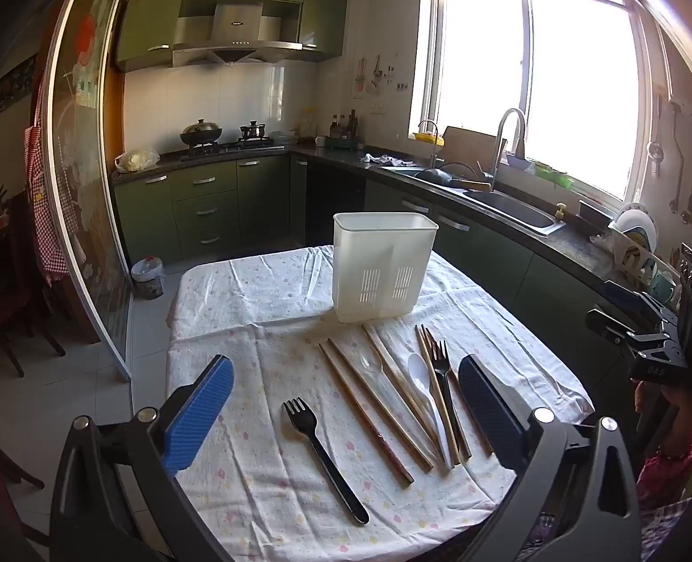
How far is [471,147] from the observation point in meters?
1.22

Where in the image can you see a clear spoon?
(370, 362)

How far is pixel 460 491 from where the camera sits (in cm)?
20.3

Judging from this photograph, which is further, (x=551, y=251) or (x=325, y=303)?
(x=551, y=251)

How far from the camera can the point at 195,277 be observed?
1.626 ft

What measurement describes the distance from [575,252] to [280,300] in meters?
0.83

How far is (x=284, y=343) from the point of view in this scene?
376 millimetres

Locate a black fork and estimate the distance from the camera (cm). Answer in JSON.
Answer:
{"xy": [443, 372], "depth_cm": 33.9}

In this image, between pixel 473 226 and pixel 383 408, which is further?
pixel 473 226

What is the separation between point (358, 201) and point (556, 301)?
984mm

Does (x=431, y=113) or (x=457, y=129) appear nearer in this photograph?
(x=457, y=129)

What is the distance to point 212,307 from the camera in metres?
0.42

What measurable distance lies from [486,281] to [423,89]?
141.0 cm

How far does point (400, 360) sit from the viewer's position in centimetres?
36.3

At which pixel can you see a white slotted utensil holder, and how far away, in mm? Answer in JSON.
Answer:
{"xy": [383, 267], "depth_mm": 379}

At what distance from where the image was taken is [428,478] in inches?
8.71

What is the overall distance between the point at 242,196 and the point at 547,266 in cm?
181.8

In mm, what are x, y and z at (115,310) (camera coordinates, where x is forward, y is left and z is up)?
(1045, 1210, -153)

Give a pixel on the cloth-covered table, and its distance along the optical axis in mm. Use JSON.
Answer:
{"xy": [259, 501], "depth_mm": 188}

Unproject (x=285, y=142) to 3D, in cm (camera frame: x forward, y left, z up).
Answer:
(213.1, 53.2, 121.9)

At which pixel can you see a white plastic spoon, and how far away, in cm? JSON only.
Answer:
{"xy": [420, 372], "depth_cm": 34.4}

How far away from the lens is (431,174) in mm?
1131
